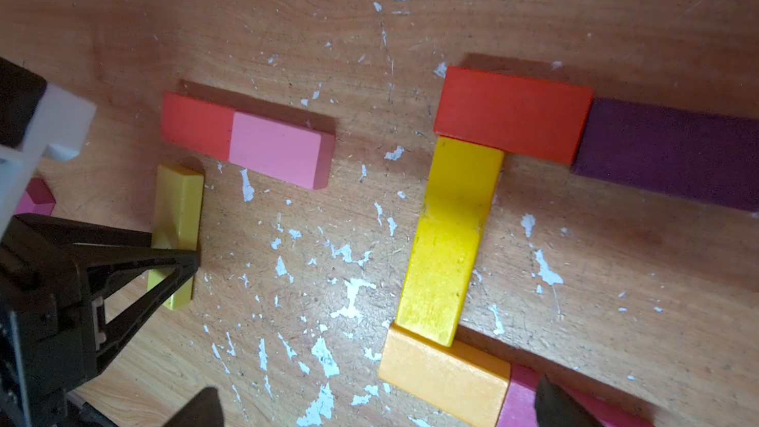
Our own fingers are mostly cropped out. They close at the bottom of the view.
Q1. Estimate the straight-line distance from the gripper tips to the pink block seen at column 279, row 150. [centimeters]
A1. approx. 13.7 centimeters

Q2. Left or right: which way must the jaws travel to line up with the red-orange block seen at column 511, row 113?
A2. right

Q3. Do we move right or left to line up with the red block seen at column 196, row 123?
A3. left

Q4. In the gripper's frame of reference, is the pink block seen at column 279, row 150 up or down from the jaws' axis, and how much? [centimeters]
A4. up: 2.9 centimeters

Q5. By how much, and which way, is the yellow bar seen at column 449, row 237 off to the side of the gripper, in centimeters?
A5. right: 3.1 centimeters

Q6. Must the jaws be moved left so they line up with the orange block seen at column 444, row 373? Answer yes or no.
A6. no

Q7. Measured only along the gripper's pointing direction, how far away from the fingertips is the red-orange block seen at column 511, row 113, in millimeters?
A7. approx. 85 millimeters

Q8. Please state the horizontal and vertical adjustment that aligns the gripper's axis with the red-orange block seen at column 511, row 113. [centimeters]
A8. right: 5.4 centimeters and up: 5.6 centimeters

